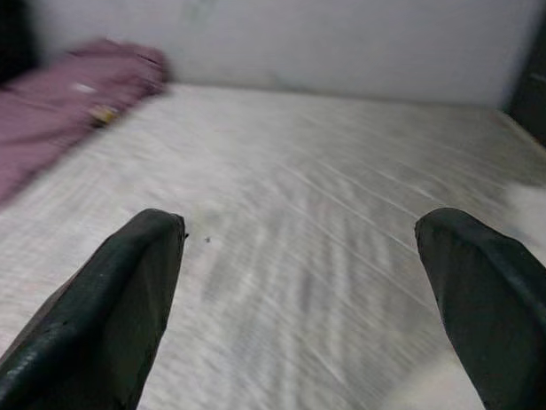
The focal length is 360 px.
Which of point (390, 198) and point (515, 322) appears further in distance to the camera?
point (390, 198)

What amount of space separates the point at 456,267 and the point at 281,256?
1.794ft

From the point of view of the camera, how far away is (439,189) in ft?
2.66

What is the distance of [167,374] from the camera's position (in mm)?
448

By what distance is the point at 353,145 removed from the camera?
980 millimetres

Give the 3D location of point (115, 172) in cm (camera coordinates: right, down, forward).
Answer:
(-37.1, -7.6, 84.5)

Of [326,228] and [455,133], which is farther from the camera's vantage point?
[455,133]

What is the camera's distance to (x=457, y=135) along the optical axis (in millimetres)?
1050

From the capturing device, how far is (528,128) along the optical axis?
1064 mm

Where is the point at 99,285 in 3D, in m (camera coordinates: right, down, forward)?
(-0.030, 0.014, 0.063)

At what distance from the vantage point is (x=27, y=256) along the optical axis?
0.61 m

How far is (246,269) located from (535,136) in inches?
37.93

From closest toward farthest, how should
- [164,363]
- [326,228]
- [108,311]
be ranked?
[108,311] < [164,363] < [326,228]

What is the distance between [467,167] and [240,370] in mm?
759

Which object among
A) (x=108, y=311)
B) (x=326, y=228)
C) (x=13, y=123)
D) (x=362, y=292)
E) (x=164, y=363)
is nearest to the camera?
(x=108, y=311)

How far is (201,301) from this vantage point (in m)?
0.54

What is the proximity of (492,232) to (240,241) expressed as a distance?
588 mm

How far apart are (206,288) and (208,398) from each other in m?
0.17

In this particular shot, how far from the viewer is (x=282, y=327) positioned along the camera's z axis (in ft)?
1.66

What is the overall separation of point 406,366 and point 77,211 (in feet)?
2.14

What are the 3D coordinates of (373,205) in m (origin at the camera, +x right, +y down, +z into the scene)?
(0.213, 0.002, 0.758)

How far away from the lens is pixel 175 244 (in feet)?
0.31

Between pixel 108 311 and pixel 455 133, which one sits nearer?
pixel 108 311
